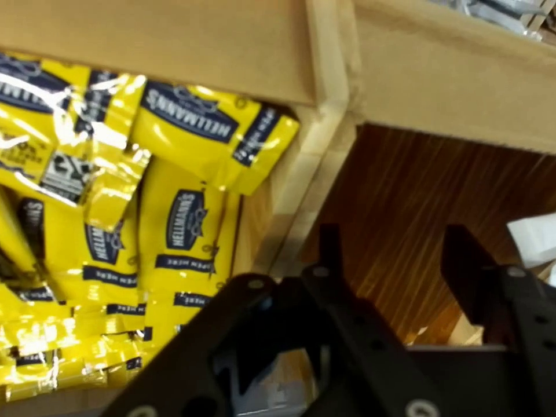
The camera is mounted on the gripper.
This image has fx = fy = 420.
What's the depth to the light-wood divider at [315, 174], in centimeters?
about 12.2 centimeters
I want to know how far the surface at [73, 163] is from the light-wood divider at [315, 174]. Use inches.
about 2.6 inches
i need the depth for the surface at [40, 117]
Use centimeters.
about 10.5 centimeters
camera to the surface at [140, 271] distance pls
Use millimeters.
about 149 millimeters
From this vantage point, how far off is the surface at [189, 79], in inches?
about 4.0 inches
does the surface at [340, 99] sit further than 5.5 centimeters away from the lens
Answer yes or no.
yes
